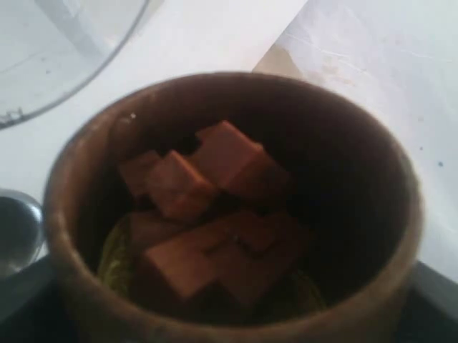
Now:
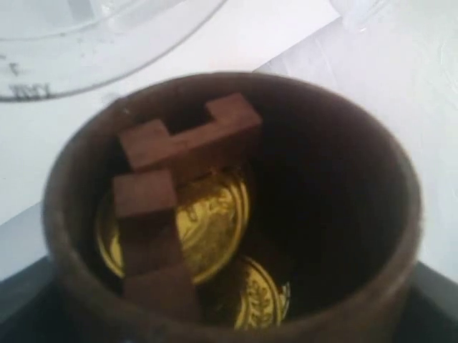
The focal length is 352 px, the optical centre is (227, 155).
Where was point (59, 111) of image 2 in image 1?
hidden
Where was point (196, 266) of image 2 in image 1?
moved
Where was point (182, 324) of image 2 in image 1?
on the gripper
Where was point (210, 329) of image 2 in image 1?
on the gripper
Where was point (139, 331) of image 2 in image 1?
on the gripper
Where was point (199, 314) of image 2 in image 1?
on the gripper
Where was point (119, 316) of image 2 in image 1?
on the gripper
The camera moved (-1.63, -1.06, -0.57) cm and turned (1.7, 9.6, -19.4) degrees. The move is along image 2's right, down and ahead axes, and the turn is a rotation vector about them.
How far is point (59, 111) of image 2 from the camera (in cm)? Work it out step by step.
In image 1: hidden, so can't triangulate
Depth by eye ≈ 36.4 cm
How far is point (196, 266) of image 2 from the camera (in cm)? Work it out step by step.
In image 1: it moved, so can't triangulate
Depth by eye ≈ 8.4 cm
